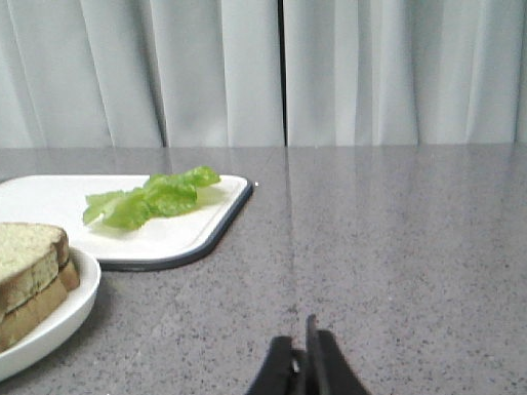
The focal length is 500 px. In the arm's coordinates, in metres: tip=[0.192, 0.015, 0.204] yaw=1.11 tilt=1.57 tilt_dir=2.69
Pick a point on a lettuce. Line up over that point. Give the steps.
Lettuce: pixel (168, 195)
Going straight down, the gripper lands: below the image
Error right in the image ≈ -0.136 m
Error up in the image ≈ 0.379 m
Image right, in the arm's axes = (cos(yaw), sin(yaw)) = (cos(1.11), sin(1.11)) = (0.445, 0.896)
Image up, in the arm's axes = (-sin(yaw), cos(yaw)) = (-0.896, 0.445)
Move = error right × image right + error up × image up = -0.136 × (0.445, 0.896) + 0.379 × (-0.896, 0.445) = (-0.400, 0.047) m
Target = tip + move = (0.192, 0.015) + (-0.400, 0.047) = (-0.208, 0.062) m
Length of the move = √((-0.400)² + 0.047²) = 0.403 m
Lined up already (within 0.02 m)? 0.403 ≥ 0.02, so no
